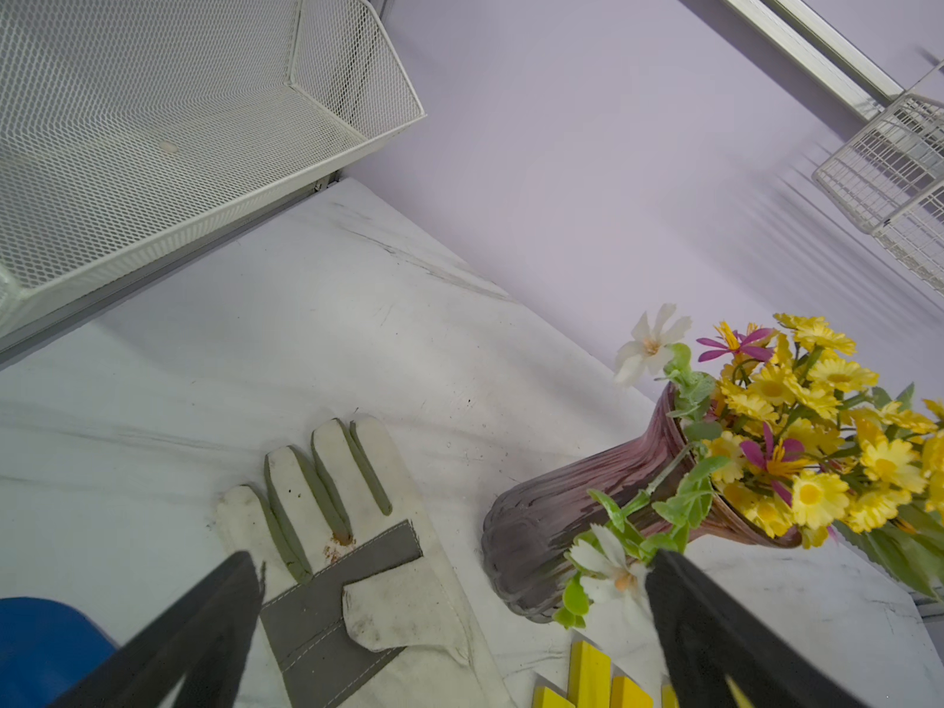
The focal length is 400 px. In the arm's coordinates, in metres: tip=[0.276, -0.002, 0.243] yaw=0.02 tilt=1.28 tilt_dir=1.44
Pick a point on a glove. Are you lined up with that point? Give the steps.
Glove: at (369, 489)
Where the gripper would land, going straight down: (286, 688)
Error right in the image ≈ 0.029 m
Error up in the image ≈ 0.122 m
Image right, in the arm's axes = (cos(yaw), sin(yaw)) = (cos(0.02), sin(0.02)) = (1.000, 0.020)
Image up, in the arm's axes = (-sin(yaw), cos(yaw)) = (-0.020, 1.000)
Move = error right × image right + error up × image up = 0.029 × (1.000, 0.020) + 0.122 × (-0.020, 1.000) = (0.027, 0.123) m
Target = tip + move = (0.276, -0.002) + (0.027, 0.123) = (0.303, 0.121) m
Distance to move = √(0.027² + 0.123²) = 0.126 m
Lined up (within 0.02 m)? 0.126 ≥ 0.02, so no
